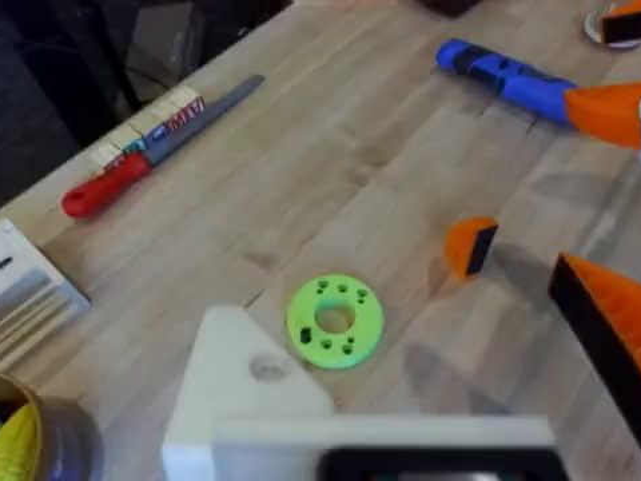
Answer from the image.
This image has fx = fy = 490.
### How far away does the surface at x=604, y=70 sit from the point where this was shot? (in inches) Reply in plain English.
Measured from the camera, the surface at x=604, y=70 is 25.2 inches away.

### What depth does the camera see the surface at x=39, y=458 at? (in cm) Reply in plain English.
The distance from the camera to the surface at x=39, y=458 is 31.7 centimetres.

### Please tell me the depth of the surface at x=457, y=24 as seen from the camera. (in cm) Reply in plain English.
The surface at x=457, y=24 is at a depth of 71.8 centimetres.

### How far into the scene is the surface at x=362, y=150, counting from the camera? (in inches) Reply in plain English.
In camera coordinates, the surface at x=362, y=150 has a depth of 23.1 inches.

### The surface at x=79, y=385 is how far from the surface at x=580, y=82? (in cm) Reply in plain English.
As the crow flies, the surface at x=580, y=82 to the surface at x=79, y=385 is 68.0 centimetres.

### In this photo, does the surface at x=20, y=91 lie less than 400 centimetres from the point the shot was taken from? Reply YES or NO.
YES

